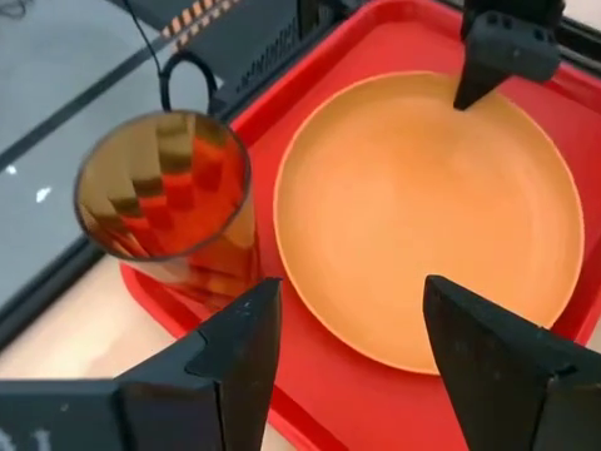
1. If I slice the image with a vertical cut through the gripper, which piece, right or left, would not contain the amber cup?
right
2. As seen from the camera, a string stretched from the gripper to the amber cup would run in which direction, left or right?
left
